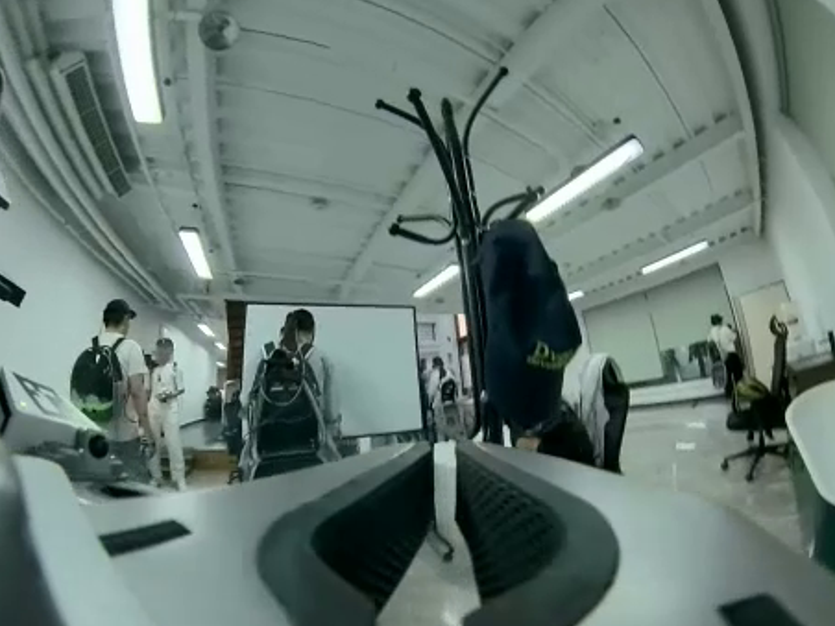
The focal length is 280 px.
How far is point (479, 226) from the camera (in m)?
0.485
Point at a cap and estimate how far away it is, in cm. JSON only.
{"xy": [534, 335], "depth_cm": 34.2}
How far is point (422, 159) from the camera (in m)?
2.299
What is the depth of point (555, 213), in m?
3.260
